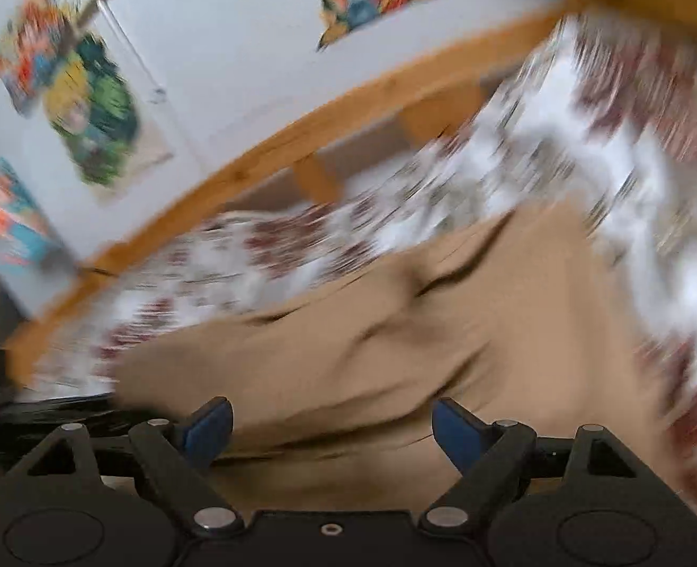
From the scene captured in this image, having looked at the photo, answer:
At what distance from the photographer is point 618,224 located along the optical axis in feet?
0.774

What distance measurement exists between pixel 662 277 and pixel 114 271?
923 mm

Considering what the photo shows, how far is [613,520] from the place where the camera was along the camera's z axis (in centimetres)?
4.6

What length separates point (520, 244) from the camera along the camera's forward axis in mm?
275

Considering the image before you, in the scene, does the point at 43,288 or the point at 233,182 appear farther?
the point at 43,288

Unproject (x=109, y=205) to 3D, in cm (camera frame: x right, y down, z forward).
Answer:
(-54.8, -18.9, 78.8)

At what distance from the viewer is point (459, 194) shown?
0.395 metres

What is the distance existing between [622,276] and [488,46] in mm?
408

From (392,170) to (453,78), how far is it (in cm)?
16.9

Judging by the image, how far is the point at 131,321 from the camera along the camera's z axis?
561 millimetres

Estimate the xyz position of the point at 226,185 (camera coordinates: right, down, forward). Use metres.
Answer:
(-0.209, -0.172, 0.653)

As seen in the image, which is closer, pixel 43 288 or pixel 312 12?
pixel 312 12

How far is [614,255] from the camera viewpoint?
230 millimetres

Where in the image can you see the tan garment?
[434, 325]

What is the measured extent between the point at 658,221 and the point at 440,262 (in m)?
0.184

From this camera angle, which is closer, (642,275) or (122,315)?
(642,275)

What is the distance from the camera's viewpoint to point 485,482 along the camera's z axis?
65 millimetres

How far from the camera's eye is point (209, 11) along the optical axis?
1.794ft
